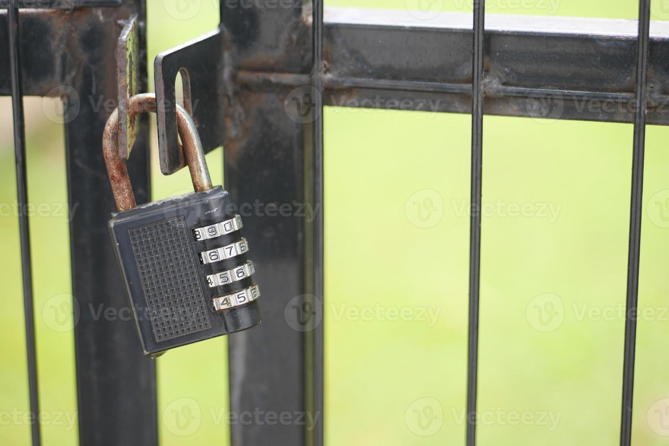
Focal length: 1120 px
How far does the combination padlock extend at its longest?
[1] 7.8 cm
[2] 15.8 cm
[3] 32.1 cm
[4] 3.8 cm
-> [1] 7.8 cm
How wide is the combination padlock, so I know how far to open the claw?
[1] 14.7 cm
[2] 3.8 cm
[3] 1.9 cm
[4] 7.5 cm
-> [2] 3.8 cm
Roughly how long would you say the padlock dial at 218,229 is? Report lengths in cm.
-> 1.5 cm
Distance of the padlock dial at 218,229 from the lens?
[1] 21.7 cm
[2] 34.3 cm
-> [2] 34.3 cm
Give me the depth of the number dial at 230,275.
[1] 34.6 cm
[2] 131.9 cm
[3] 67.5 cm
-> [1] 34.6 cm
How far from the camera would you say the combination padlock is?
[1] 34.6 cm
[2] 20.7 cm
-> [1] 34.6 cm
Please tell me how long the number dial at 230,275 is. Report lengths in cm.
-> 1.5 cm
